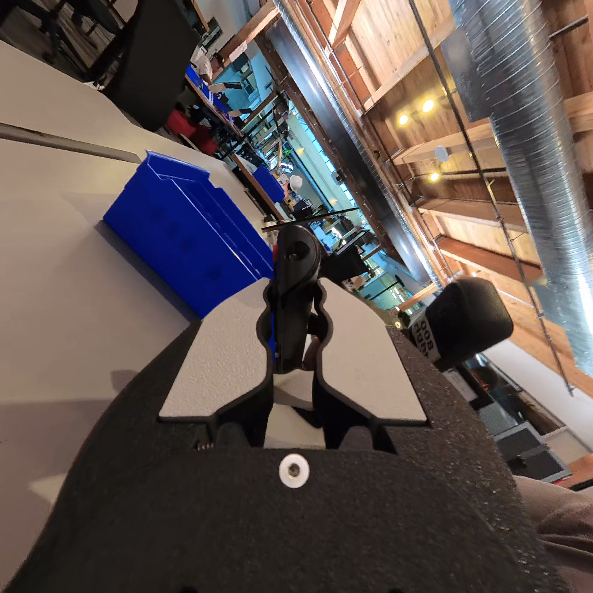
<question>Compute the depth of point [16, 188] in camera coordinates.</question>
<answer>0.7 ft.</answer>
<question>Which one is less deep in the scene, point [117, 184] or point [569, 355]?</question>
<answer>Point [117, 184].</answer>
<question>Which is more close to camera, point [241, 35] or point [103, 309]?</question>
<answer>Point [103, 309].</answer>
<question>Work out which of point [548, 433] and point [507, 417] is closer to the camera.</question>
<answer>Point [507, 417].</answer>
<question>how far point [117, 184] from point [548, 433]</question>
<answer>21.6 ft.</answer>
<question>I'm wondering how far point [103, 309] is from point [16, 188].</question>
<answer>0.4 ft.</answer>
